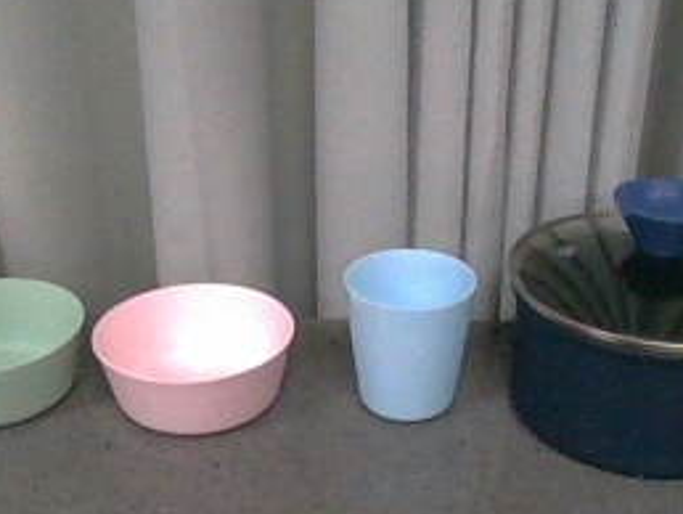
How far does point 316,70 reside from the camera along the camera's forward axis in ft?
2.19

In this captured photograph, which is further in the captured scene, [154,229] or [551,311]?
[154,229]

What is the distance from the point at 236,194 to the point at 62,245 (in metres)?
0.13

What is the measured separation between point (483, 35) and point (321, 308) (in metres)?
0.22

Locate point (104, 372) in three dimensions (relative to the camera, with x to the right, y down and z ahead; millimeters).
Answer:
(-148, 73, 659)

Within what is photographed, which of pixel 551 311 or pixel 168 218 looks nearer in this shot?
pixel 551 311

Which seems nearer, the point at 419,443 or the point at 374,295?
the point at 419,443

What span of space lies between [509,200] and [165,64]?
0.23 meters

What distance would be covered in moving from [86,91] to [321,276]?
19.5 cm

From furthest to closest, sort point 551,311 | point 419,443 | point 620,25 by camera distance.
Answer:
point 620,25 > point 419,443 > point 551,311

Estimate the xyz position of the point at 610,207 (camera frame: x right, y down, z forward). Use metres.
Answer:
(0.175, -0.031, 0.690)

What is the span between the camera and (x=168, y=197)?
0.69m

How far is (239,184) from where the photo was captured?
68.6 cm

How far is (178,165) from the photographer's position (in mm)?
676

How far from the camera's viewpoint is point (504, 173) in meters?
0.68

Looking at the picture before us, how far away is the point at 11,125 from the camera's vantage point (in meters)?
0.67

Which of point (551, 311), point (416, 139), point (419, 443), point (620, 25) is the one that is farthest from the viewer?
point (416, 139)

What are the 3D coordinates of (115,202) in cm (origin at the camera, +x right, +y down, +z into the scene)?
(-15.4, -3.6, 72.8)

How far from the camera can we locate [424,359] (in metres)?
0.59

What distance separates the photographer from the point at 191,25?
62.6 cm

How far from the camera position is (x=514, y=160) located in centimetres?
67.5

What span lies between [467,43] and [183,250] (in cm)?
22.7

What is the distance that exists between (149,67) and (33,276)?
0.17 m
